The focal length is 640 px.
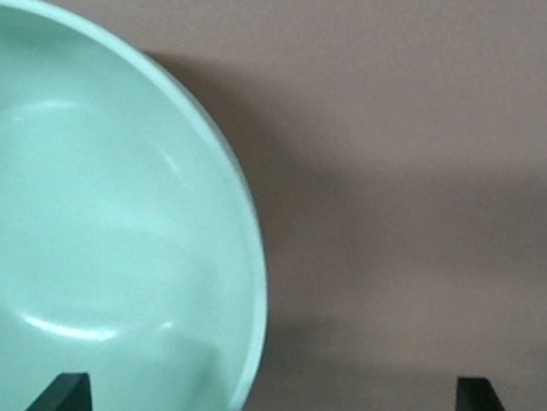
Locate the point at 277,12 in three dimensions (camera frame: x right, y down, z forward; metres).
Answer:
(0.001, -0.058, 0.187)

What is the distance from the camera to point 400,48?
0.605 feet

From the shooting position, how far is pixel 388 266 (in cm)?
20.2

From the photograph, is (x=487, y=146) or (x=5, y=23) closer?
(x=5, y=23)

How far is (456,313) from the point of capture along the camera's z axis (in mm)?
203

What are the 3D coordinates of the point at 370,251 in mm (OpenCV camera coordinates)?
(31, 14, 202)

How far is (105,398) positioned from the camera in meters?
0.199

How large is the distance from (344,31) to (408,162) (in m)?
0.044

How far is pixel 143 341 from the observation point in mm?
207

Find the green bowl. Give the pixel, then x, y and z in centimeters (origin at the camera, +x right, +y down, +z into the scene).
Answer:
(7, 257), at (-8.4, 1.6, 20.9)

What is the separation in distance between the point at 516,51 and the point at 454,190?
0.150ft

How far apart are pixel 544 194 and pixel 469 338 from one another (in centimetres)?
5.3

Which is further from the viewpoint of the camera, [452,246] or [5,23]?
[452,246]

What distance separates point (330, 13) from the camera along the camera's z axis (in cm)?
18.5

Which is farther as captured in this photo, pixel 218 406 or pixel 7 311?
pixel 7 311

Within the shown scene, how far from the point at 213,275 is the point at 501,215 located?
0.297 ft

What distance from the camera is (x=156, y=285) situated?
0.678ft

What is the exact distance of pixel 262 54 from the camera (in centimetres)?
19.1
